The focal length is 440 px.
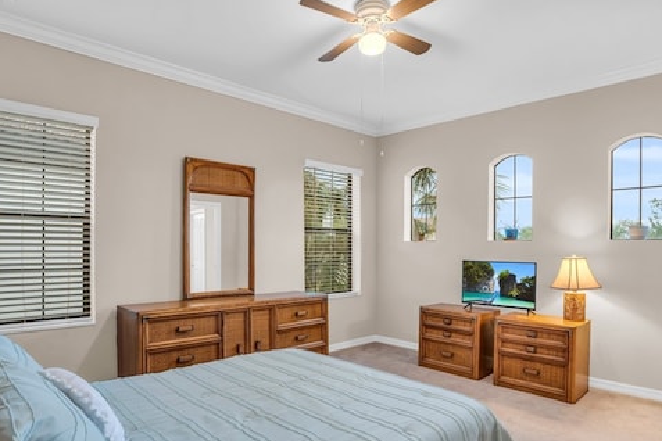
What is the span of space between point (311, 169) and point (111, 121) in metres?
2.18

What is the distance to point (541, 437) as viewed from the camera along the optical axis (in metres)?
2.83

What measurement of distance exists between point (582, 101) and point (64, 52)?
438 centimetres

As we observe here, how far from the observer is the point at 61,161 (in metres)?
3.31

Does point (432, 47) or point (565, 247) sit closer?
point (432, 47)

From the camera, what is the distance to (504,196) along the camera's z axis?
4760 millimetres

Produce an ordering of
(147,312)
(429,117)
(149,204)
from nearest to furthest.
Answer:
(147,312) < (149,204) < (429,117)

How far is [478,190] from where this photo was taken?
4824 millimetres

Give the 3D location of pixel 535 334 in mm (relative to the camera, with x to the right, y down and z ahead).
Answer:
(1771, 998, 3723)

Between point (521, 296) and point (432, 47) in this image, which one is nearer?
point (432, 47)

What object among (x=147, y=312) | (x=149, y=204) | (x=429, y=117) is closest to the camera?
(x=147, y=312)

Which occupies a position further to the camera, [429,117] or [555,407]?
[429,117]

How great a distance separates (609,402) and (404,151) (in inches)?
135

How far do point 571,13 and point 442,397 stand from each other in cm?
263

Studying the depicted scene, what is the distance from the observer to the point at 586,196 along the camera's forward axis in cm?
404

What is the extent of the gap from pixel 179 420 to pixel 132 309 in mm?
1822

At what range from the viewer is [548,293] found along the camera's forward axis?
4.20m

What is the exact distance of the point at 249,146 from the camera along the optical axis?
448 cm

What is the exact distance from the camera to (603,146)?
397 centimetres

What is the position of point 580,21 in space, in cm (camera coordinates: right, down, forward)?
(171, -135, 308)

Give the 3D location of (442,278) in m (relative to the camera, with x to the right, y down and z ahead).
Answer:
(1.30, 0.68, 5.06)

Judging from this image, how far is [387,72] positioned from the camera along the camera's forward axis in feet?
13.1

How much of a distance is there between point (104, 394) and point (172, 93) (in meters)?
2.77
